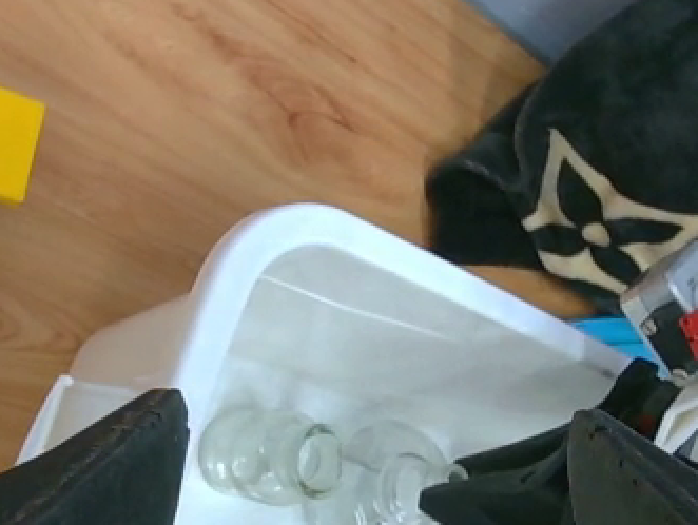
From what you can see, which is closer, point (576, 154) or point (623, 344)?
point (576, 154)

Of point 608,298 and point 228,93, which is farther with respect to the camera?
point 608,298

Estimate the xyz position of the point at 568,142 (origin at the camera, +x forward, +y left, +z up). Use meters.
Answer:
(0.552, -0.147, 0.080)

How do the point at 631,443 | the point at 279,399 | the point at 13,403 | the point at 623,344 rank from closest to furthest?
the point at 631,443 → the point at 13,403 → the point at 279,399 → the point at 623,344

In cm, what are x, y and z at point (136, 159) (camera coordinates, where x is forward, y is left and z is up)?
(42.8, 10.8, 5.2)

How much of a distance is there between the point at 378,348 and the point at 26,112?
176 mm

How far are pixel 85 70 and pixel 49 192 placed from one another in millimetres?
66

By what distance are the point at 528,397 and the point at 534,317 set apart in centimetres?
9.8

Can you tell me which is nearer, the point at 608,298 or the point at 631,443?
the point at 631,443

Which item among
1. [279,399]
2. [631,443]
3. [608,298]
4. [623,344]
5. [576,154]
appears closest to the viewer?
[631,443]

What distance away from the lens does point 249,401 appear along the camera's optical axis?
17.54 inches

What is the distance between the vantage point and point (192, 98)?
0.454 metres

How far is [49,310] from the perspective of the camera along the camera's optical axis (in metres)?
0.390

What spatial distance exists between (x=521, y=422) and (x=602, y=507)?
13.89 inches

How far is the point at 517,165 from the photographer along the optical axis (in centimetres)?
55.6

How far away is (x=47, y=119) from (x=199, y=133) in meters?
0.081

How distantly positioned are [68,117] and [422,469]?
250mm

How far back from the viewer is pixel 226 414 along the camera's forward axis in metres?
0.437

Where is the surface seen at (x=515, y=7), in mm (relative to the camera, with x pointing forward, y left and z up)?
(622, -124, 189)

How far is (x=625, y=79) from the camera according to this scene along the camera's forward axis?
0.511m

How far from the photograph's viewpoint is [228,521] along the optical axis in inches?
16.88

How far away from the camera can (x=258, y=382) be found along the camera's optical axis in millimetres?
450

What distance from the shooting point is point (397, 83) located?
54.7 centimetres
